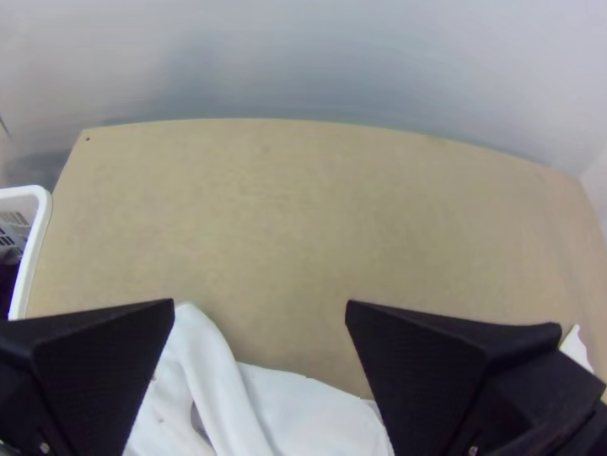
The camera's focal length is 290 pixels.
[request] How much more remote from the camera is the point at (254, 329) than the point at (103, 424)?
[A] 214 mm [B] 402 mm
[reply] A
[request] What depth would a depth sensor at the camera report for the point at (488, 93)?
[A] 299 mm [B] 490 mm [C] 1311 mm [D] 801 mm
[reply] B
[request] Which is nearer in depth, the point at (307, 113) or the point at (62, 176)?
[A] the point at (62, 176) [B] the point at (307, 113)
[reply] A
